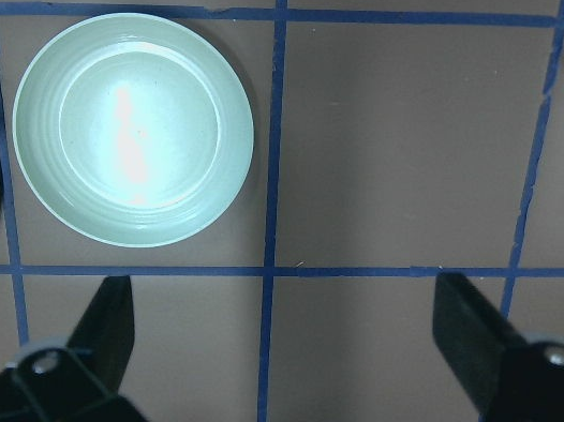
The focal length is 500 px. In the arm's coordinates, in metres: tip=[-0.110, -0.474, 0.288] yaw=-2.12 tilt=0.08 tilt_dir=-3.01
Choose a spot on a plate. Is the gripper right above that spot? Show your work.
Plate: at (132, 117)
Going straight down, the gripper lands at: (252, 125)
Error right in the picture ~ -0.102 m
Error up in the picture ~ 0.007 m
Picture right, in the arm's axes = (cos(yaw), sin(yaw)) = (cos(-2.12), sin(-2.12)) = (-0.522, -0.853)
Picture up, in the arm's axes = (-sin(yaw), cos(yaw)) = (0.853, -0.522)
Move = error right * picture right + error up * picture up = -0.102 * (-0.522, -0.853) + 0.007 * (0.853, -0.522) = (0.059, 0.083) m
New position = tip + move = (-0.110, -0.474) + (0.059, 0.083) = (-0.051, -0.391) m
Length of the move = sqrt(0.059**2 + 0.083**2) = 0.102 m
Lined up (within 0.02 m)? 0.102 >= 0.02, so no
